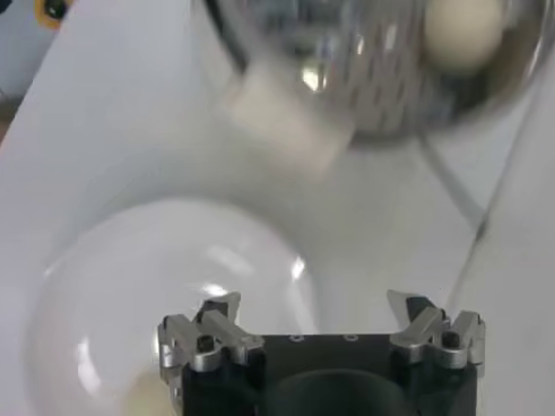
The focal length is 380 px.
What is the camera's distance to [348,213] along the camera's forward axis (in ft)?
1.546

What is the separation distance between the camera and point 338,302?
0.474m

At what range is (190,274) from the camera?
42.3 cm

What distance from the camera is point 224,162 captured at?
0.429m

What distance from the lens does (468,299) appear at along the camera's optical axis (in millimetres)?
507

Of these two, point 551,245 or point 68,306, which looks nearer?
point 68,306

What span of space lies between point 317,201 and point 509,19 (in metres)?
0.261

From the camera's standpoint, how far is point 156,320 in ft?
1.369

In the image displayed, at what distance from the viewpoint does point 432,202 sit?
0.501 metres

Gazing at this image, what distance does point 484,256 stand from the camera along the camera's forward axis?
1.683 ft

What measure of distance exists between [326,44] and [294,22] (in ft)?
0.100

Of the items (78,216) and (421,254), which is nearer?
(78,216)

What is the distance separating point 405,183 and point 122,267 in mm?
356

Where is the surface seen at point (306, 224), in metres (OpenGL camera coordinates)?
(0.037, -0.020, -0.458)

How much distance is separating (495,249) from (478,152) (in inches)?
5.45

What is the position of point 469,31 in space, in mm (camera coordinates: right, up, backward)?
(156, 143, -295)
